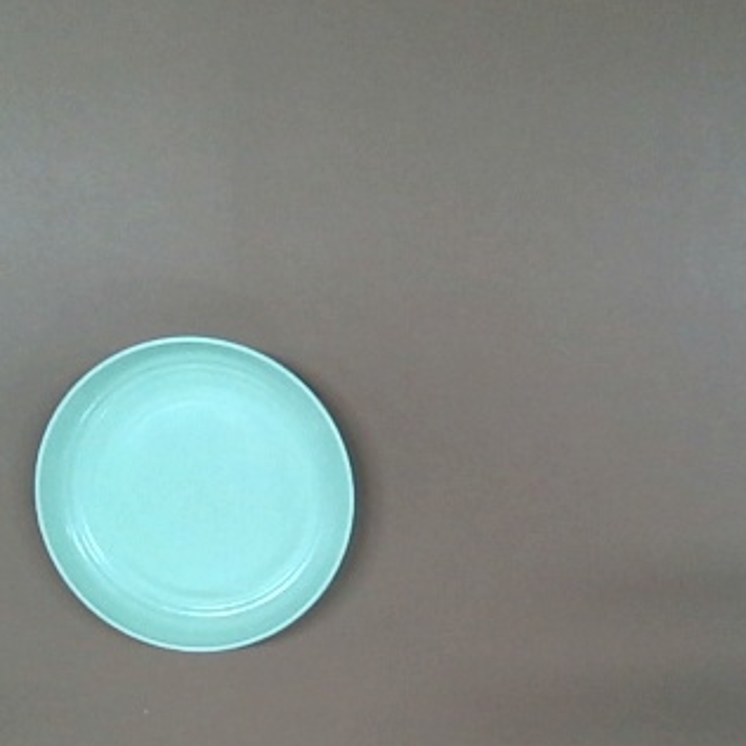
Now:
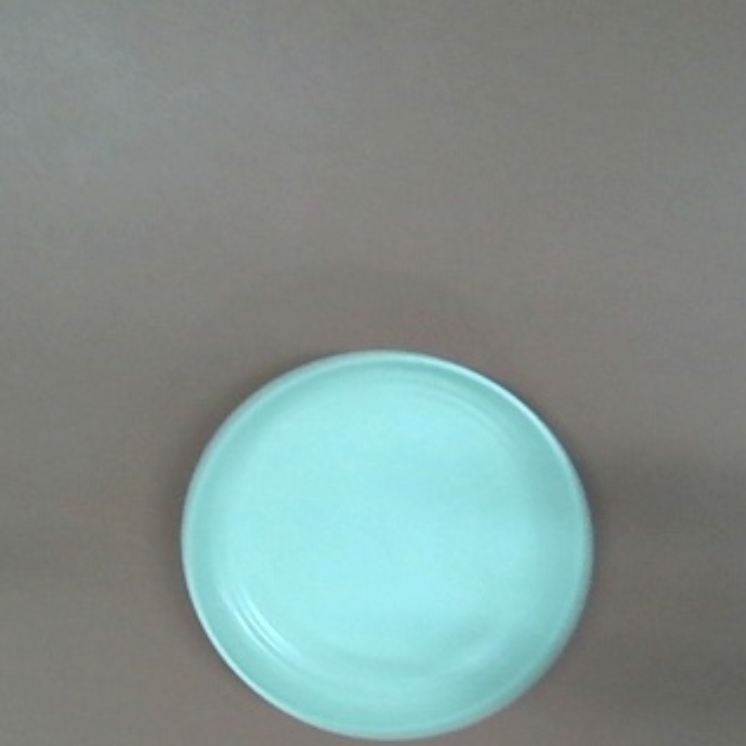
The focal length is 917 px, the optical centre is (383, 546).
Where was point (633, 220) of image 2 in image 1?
[345, 216]
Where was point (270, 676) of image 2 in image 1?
[125, 614]
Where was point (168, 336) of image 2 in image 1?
[9, 354]
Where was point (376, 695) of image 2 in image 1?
[214, 620]
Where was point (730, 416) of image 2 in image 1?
[453, 355]
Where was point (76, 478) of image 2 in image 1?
out of view
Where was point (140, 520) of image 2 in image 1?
[9, 503]
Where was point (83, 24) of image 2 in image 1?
out of view
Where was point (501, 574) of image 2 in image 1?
[296, 506]
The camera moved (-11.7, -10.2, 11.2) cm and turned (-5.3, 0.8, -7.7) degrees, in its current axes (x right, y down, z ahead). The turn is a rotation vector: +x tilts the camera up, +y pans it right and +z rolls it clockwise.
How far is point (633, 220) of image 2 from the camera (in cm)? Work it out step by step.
Match in image 1: (345, 216)
Lens distortion: small
Without the rotation = (345, 216) rotated by (5.3, -0.8, 7.7) degrees = (383, 114)
Shift in x = 383 − 633 = -250 px
Pixels from centre = 383 − 383 = 0 px
Depth = (focal length × move right − pixels from centre × move ahead) / shift = (917 × (-11.7) − 0 × 11.2) / (-250) = (-10728.9 − 0) / (-250) = -10728.9 / (-250) = 42.9 cm
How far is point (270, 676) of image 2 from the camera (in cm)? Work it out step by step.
Match in image 1: (125, 614)
Lens distortion: small
Without the rotation = (125, 614) rotated by (5.3, -0.8, 7.7) degrees = (110, 493)
Shift in y = 493 − 676 = -183 px
Pixels from centre = 493 − 546 = -53 px
Depth = (focal length × move down − pixels from centre × move ahead) / shift = (917 × (-10.2) − (-53) × 11.2) / (-183) = (-9353.4 − (-593.6)) / (-183) = -8759.8 / (-183) = 47.9 cm
